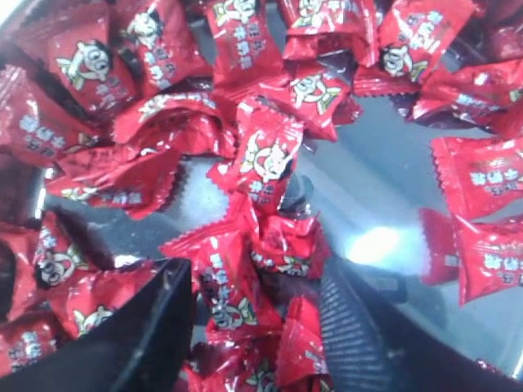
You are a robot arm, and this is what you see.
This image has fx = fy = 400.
would 0.0097 metres of forward travel leave the gripper short of the red candies at (265, 159)
yes
Is the gripper's aim off the red candies at (265, 159) by no more than 0.02 metres?
no
